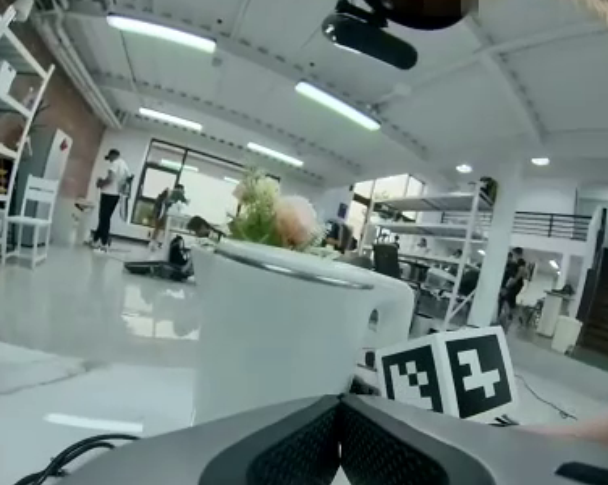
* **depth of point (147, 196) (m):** 5.61
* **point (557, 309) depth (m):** 2.62
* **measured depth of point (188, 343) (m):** 1.49
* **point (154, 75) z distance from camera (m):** 3.51
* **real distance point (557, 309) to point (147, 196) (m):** 8.69
